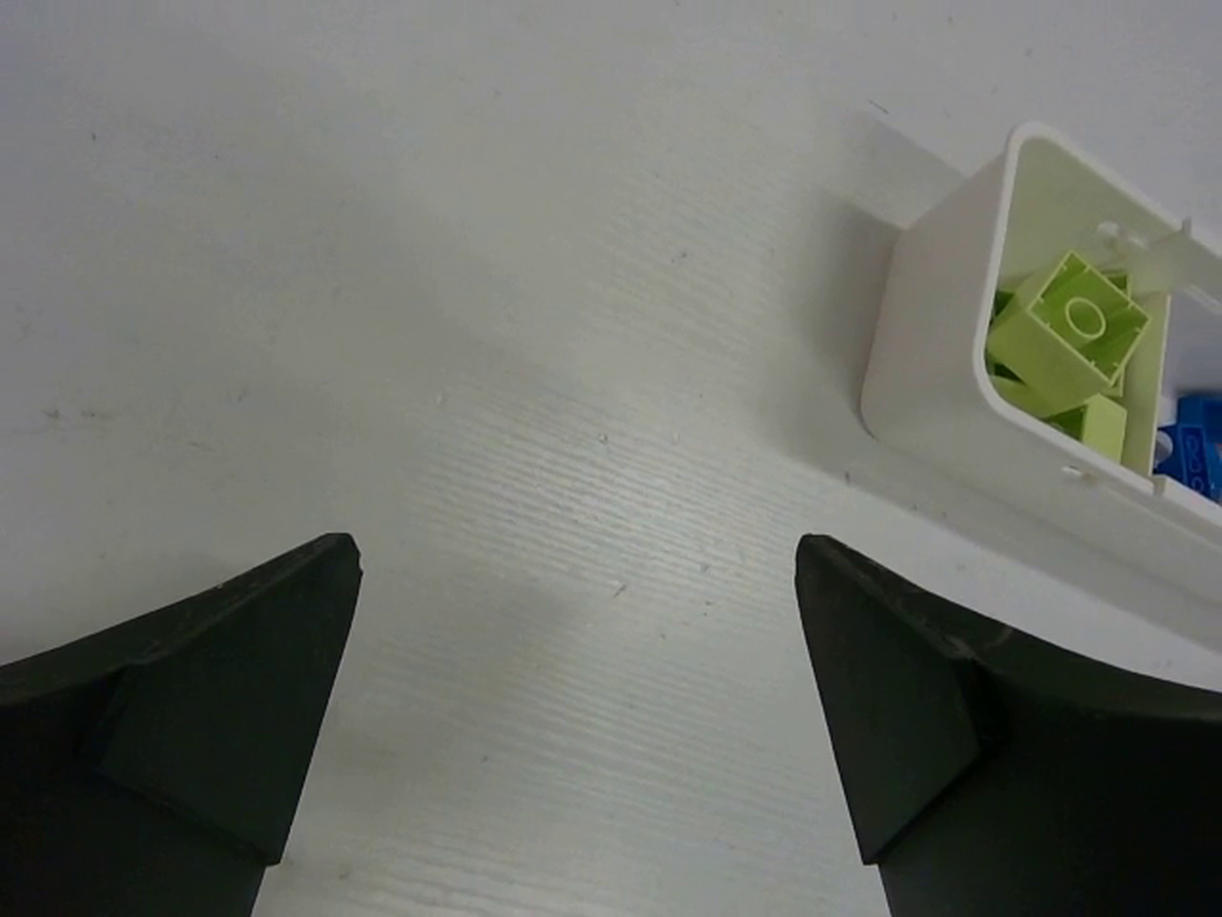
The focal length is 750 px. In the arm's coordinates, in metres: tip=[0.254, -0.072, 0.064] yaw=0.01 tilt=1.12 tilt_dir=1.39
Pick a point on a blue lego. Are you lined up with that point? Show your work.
Blue lego: at (1186, 463)
Going straight down, the gripper lands at: (512, 570)
Gap right in the image ≈ 0.257 m
Gap up in the image ≈ 0.043 m
Image right, in the arm's axes = (cos(yaw), sin(yaw)) = (cos(0.01), sin(0.01)) = (1.000, 0.010)
Image up, in the arm's axes = (-sin(yaw), cos(yaw)) = (-0.010, 1.000)
Move = gap right · image right + gap up · image up = 0.257 · (1.000, 0.010) + 0.043 · (-0.010, 1.000) = (0.257, 0.046) m
Target = tip + move = (0.254, -0.072) + (0.257, 0.046) = (0.511, -0.026) m
Length of the move = √(0.257² + 0.046²) = 0.261 m
Lined up (within 0.02 m)? 0.261 ≥ 0.02, so no
